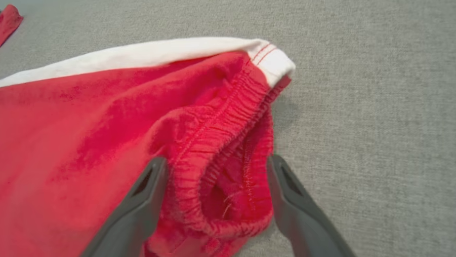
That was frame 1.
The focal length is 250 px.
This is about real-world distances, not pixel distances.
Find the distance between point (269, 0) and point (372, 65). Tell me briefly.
~0.103m
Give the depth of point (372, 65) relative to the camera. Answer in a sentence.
It's 0.161m away.
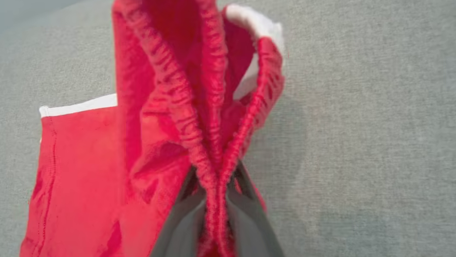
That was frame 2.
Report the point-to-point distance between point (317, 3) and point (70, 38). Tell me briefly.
Roughly 0.284m.
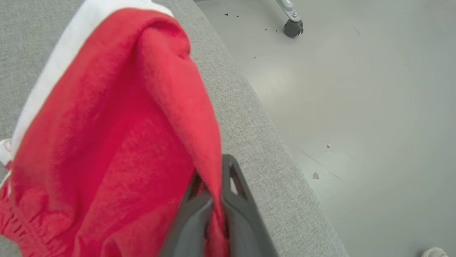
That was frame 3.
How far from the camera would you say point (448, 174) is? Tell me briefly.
Roughly 0.803m.
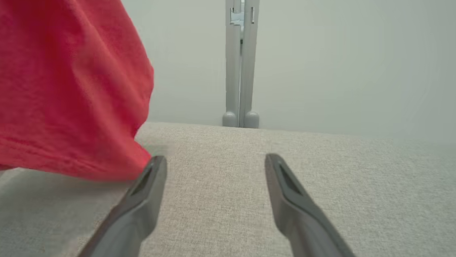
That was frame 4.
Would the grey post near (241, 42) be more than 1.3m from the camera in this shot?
no
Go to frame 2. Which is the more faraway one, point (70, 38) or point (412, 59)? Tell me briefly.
Looks like point (70, 38).
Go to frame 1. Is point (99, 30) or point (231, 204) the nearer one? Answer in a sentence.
Point (231, 204) is closer to the camera.
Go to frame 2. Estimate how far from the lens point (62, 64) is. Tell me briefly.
About 0.285m from the camera.
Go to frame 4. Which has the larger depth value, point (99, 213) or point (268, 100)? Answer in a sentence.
Point (268, 100) is more distant.
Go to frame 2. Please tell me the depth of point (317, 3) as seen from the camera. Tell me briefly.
Approximately 0.221m.
